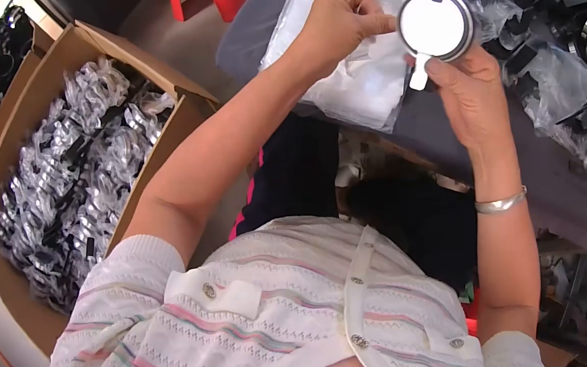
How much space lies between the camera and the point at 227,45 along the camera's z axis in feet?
1.297

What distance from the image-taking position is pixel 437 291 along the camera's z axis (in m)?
0.270

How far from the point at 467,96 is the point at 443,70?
0.102 ft

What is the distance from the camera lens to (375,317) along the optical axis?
0.718ft

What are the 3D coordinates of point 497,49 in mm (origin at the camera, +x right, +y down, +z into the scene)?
(299, -202, 362)

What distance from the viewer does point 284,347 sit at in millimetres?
176

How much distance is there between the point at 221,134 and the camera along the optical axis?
11.67 inches

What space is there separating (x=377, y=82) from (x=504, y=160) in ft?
0.602

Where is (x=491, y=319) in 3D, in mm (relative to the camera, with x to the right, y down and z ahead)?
(217, 158, 276)

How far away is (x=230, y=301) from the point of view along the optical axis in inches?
8.17

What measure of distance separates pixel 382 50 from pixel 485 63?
152 mm

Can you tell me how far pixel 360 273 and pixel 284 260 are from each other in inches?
2.94

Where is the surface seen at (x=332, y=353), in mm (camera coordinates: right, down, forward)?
(22, 107, 175)

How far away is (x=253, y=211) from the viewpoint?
0.495 meters

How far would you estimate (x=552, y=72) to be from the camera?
0.911 feet

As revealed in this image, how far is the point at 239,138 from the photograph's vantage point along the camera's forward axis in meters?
0.298
